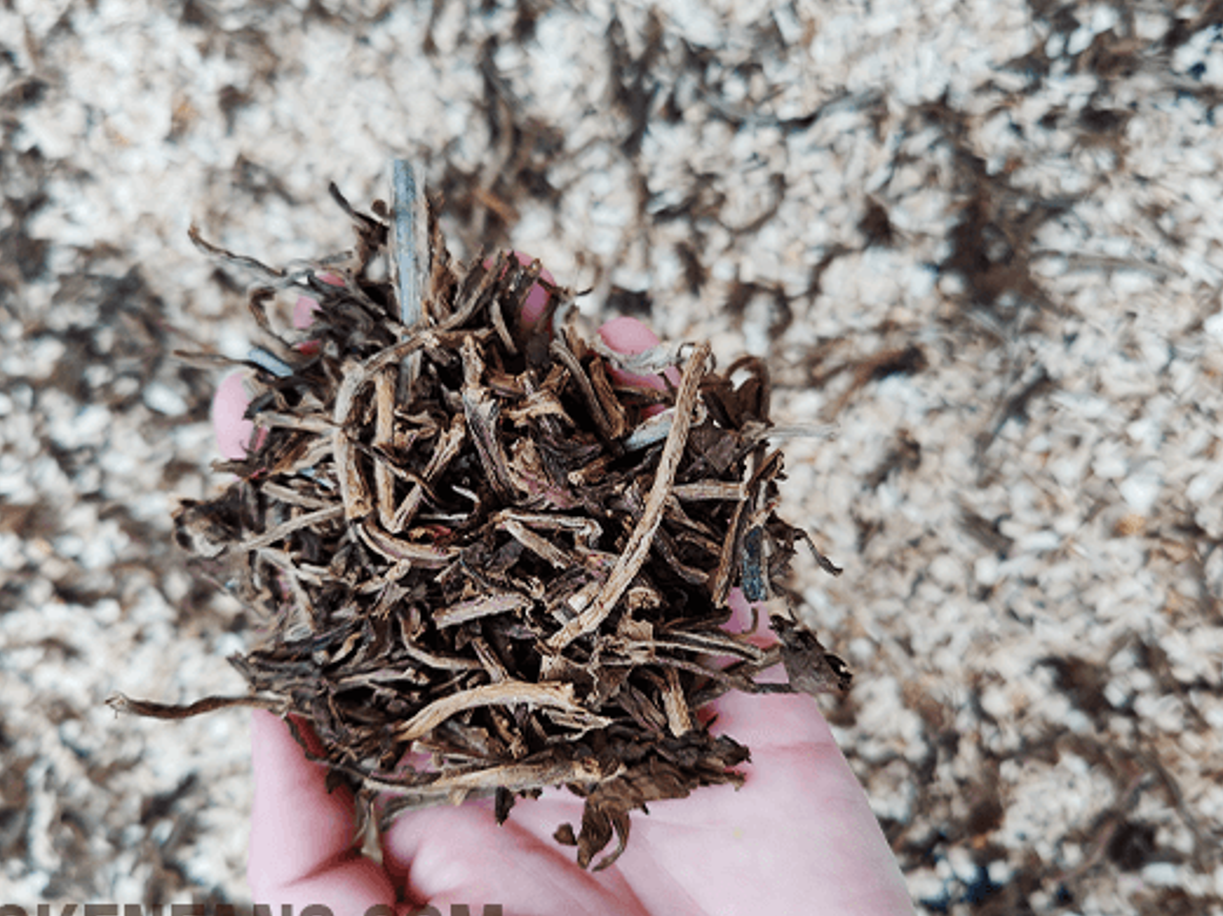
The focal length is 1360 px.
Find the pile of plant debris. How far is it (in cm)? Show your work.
Position in the image: (496, 536)
Opposite edges: (193, 233), (742, 755)
Size in the image = sqrt((742 - 193)**2 + (755 - 233)**2) = 758 px
Actual size ~ 13.0 cm
Depth = focal length * actual size / size in the image = 1360 * 13.0 / 758 = 23.3 cm
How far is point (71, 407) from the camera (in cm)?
32.9
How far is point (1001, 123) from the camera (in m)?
0.325
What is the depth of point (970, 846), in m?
0.314
